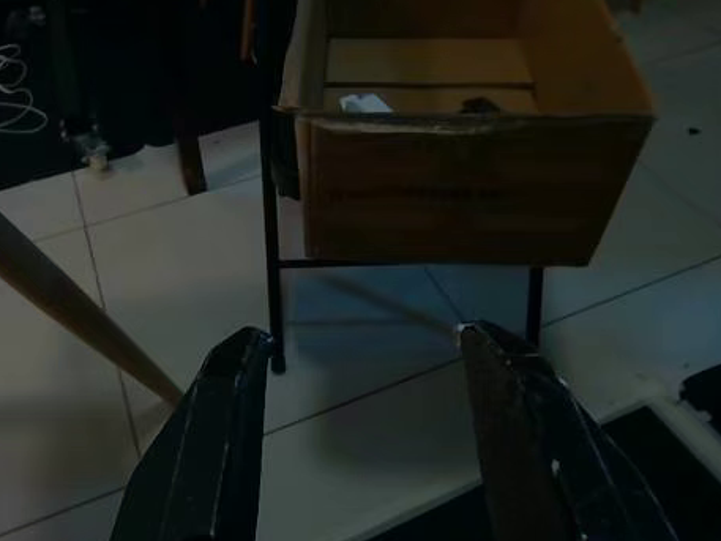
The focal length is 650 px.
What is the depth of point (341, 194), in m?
0.572
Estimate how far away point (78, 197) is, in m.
1.284
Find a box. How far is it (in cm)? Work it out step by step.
Position in the image: (464, 166)
Endpoints: (281, 93), (647, 93)
Size in the image = 647 - 281 = 366 px
Real size ≈ 31.2 cm
Depth = focal length * real size / size in the image = 650 * 31.2 / 366 = 55.4 cm
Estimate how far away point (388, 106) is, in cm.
81.6
